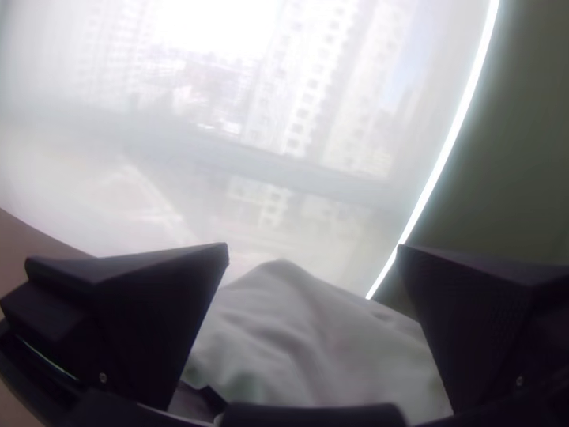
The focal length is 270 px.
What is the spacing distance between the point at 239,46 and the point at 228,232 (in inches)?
16.47

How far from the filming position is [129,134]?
1.759 feet

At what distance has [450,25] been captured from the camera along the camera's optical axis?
0.399m

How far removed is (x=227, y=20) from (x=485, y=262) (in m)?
0.547

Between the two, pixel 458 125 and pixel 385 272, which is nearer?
pixel 458 125

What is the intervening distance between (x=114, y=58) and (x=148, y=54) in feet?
0.319

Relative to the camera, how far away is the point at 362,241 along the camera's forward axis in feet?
2.191

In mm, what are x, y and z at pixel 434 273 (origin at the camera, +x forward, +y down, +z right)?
(76, 20, 47)

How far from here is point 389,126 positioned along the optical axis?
1.716ft

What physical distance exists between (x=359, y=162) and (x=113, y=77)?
595 millimetres

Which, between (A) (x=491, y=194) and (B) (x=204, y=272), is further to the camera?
(A) (x=491, y=194)

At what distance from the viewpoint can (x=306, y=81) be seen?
47.7cm

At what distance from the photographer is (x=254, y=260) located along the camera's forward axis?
0.692m

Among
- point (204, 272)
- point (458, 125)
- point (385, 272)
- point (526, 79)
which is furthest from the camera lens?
point (385, 272)

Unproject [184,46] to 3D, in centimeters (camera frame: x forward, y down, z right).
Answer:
(44.1, -32.3, -21.1)

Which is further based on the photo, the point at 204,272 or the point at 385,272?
the point at 385,272

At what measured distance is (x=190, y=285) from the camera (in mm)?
81

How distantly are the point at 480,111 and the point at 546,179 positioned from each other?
22.7 cm

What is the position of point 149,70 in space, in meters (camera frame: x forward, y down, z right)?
(0.465, -0.287, -0.295)

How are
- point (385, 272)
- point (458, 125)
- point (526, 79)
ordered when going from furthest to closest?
point (385, 272), point (458, 125), point (526, 79)

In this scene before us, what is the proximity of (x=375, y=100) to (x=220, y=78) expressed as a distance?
31.7cm

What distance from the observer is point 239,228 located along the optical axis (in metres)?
0.647

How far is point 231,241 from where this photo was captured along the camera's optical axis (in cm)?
66.5
